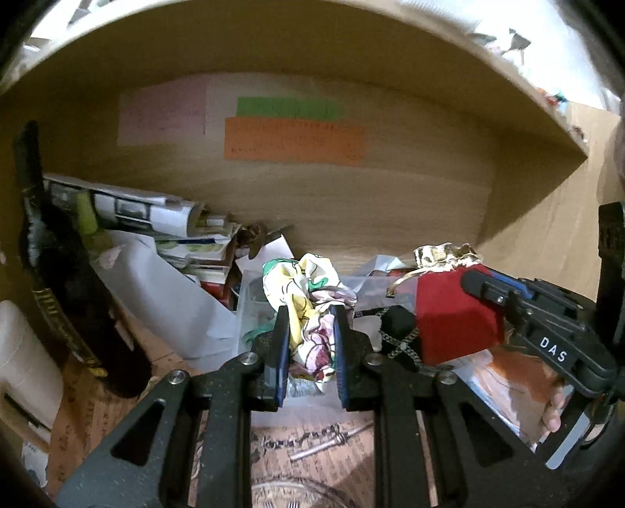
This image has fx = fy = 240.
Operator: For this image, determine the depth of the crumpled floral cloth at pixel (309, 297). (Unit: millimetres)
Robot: It's about 126 millimetres away.
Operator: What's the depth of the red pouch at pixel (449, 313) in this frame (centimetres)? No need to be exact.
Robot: About 16 centimetres from the camera.
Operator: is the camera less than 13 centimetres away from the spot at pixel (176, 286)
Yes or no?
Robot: No
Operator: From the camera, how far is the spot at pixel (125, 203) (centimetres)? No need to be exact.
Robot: Depth: 18 centimetres.
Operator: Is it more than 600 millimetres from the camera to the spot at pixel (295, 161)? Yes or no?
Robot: No
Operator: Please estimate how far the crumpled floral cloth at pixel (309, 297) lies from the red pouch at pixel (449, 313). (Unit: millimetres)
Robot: Best guess: 111 millimetres.
